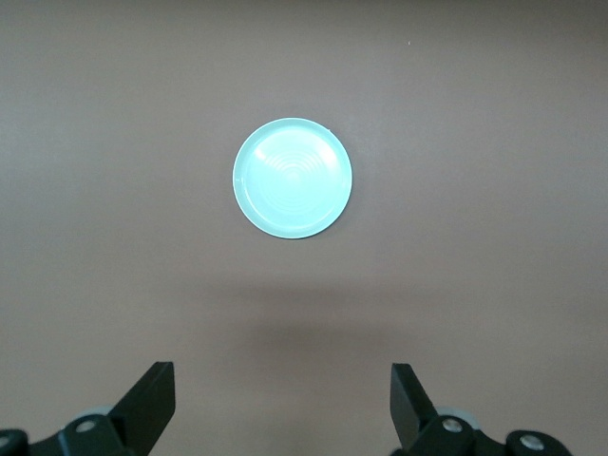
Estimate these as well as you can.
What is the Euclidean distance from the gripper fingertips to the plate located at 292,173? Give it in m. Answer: ~0.442m.
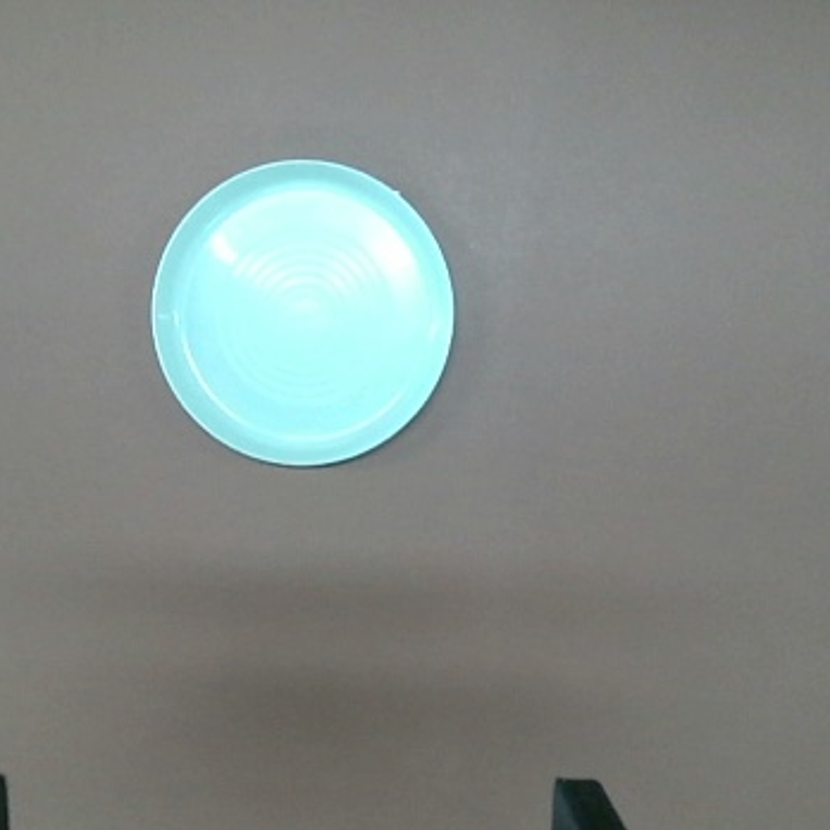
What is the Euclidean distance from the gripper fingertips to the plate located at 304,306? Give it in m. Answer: ~0.437m.
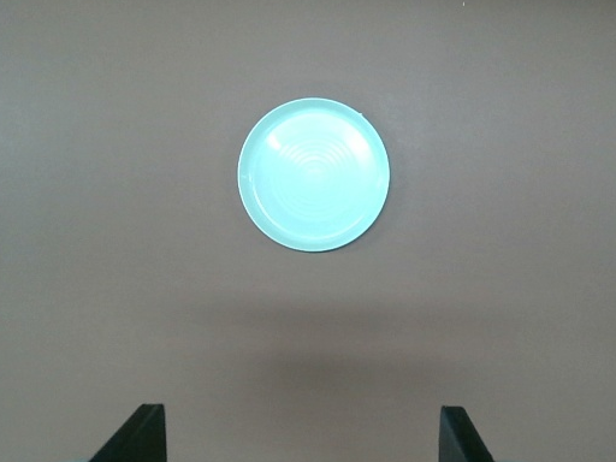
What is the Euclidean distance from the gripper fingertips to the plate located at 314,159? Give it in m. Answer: ~0.441m.
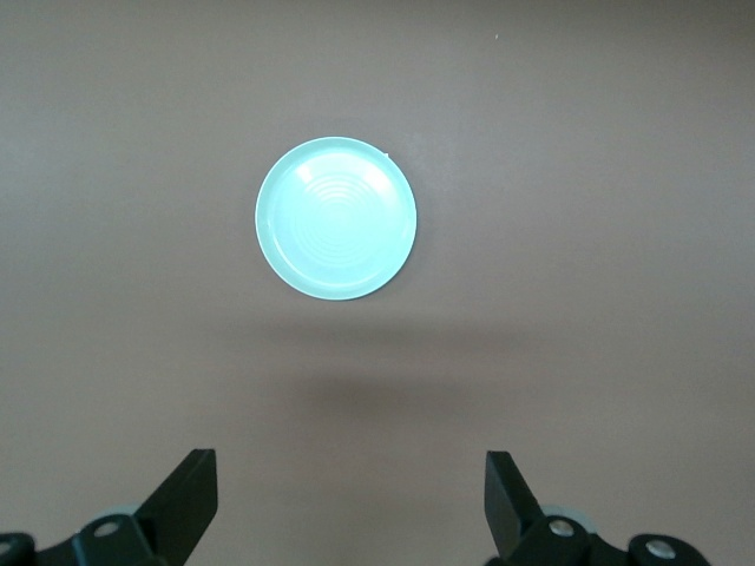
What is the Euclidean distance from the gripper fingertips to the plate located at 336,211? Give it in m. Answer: ~0.402m.
